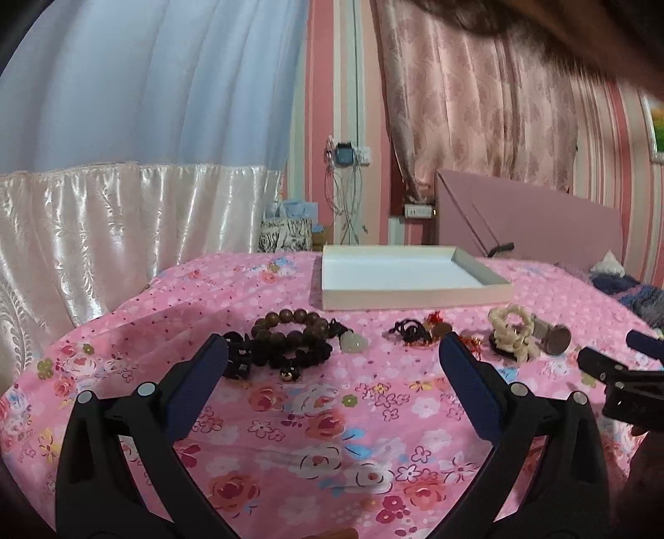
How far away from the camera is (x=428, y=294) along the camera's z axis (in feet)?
1.152

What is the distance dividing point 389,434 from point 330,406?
0.182ft

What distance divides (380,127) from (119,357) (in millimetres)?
1320

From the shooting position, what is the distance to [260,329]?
10.81 inches

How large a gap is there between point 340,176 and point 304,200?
0.735ft

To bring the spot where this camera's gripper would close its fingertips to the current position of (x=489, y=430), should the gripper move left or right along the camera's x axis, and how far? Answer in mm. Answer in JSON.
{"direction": "right", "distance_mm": 50}

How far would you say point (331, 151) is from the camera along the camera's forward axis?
118.6 cm

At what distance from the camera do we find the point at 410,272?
491mm

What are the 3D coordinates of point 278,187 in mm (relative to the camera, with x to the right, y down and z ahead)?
(-264, -395, 1249)

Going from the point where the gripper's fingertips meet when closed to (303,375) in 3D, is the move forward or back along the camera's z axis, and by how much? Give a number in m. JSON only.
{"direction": "forward", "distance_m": 0.099}

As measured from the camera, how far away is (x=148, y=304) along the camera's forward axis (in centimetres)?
32.0

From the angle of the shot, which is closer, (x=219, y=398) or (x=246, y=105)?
(x=219, y=398)

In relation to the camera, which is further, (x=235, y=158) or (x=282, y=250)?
(x=282, y=250)

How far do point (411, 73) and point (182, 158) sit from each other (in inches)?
45.39

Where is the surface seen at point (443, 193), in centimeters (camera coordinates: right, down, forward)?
(55.5, -35.4, 113.6)

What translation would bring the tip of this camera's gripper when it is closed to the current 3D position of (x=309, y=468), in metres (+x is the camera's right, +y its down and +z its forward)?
(-0.014, 0.101, 0.001)

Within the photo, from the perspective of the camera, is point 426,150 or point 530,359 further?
point 426,150

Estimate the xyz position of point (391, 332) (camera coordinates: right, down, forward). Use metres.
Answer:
(0.075, 0.082, 0.297)

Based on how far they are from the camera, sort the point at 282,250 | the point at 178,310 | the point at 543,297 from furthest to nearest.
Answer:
1. the point at 282,250
2. the point at 543,297
3. the point at 178,310

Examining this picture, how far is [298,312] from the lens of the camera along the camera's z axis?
1.053ft

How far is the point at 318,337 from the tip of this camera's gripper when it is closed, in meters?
0.140

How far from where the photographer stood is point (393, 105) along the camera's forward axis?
3.424 ft

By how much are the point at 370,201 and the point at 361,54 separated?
83.7 cm

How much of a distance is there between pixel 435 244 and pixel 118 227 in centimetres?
125.7

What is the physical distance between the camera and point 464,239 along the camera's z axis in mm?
1151

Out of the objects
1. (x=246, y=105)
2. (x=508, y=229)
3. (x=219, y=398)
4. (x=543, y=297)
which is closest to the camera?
(x=219, y=398)

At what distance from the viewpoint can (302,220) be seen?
0.926 metres
